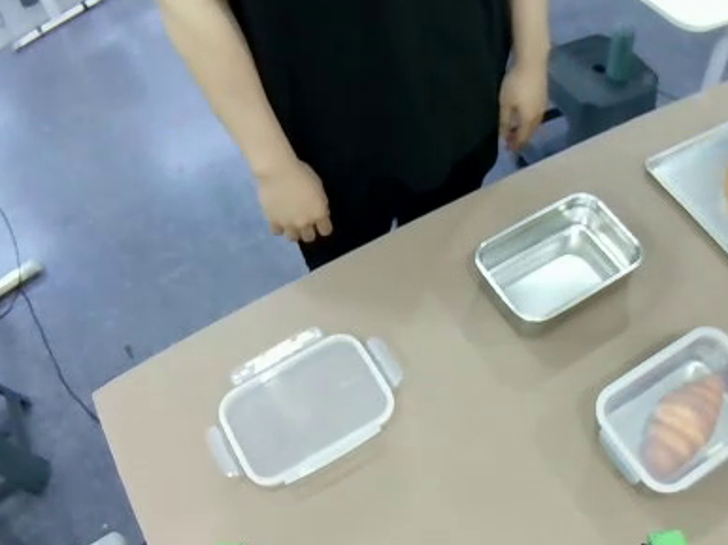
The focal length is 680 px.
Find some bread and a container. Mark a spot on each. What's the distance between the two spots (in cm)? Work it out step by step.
Bread: at (683, 423), depth ≈ 72.5 cm
Container: at (628, 402), depth ≈ 76.4 cm
Gap across the image ≈ 5.8 cm
Depth gap = 76.4 − 72.5 = 3.9 cm
Distance = √(gap across the image² + depth gap²) = √(5.8² + 3.9²) = 7.0 cm
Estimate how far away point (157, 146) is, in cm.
216.6
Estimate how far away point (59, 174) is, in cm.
213.6
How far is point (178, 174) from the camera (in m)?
2.101
